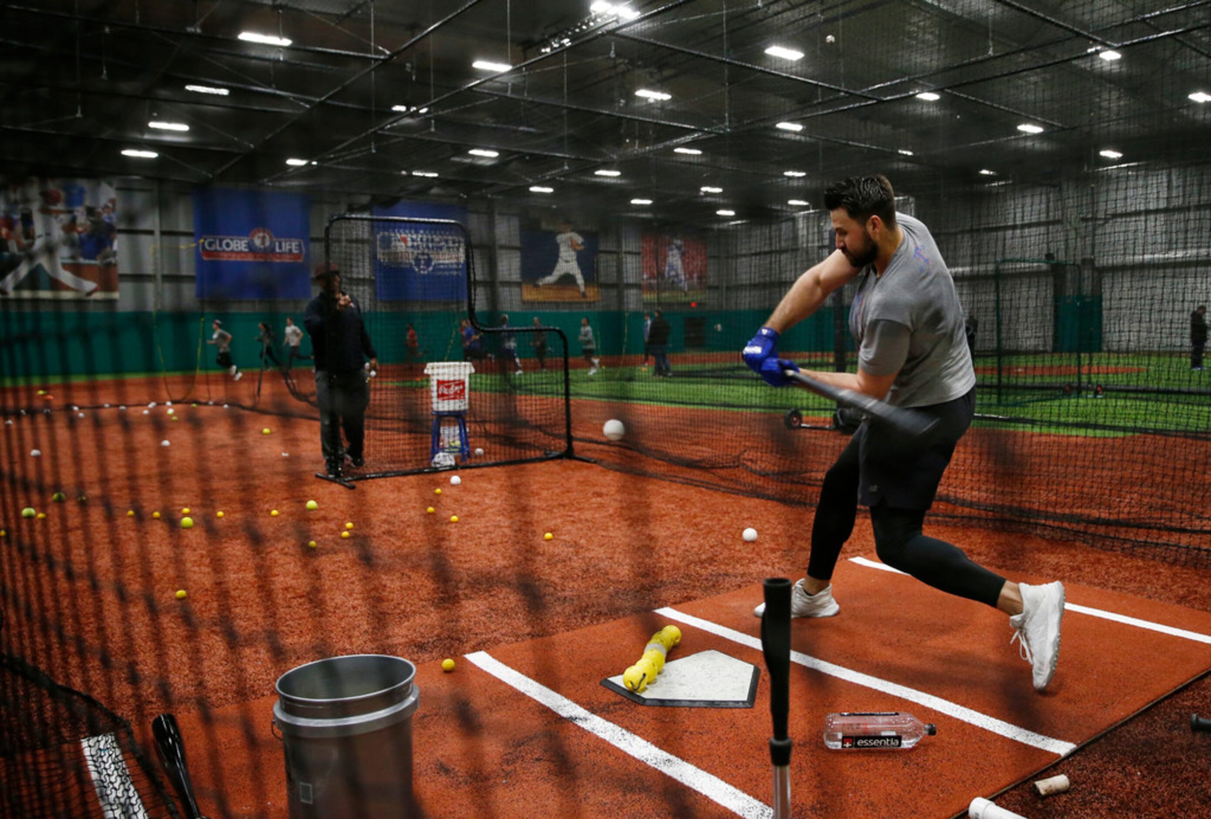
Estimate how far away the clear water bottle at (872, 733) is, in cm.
263.3
